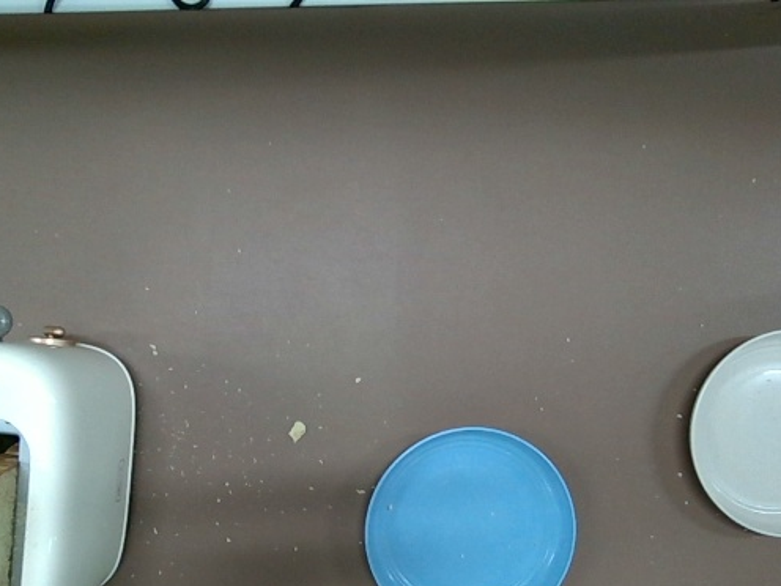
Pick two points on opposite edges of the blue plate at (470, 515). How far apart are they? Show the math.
Real size: about 19.8 cm
Edge pixels: (368, 561), (570, 498)
Apparent size = sqrt((570 - 368)^2 + (561 - 498)^2) = 212 px
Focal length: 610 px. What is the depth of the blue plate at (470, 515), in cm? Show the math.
Depth = focal length * real size / apparent size = 610 * 19.8 / 212 = 57.0 cm
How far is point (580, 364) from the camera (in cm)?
58.7
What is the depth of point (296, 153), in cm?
57.3
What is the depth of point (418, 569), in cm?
58.5
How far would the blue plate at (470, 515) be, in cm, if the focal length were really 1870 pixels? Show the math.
Depth = focal length * real size / apparent size = 1870 * 19.8 / 212 = 174.7 cm
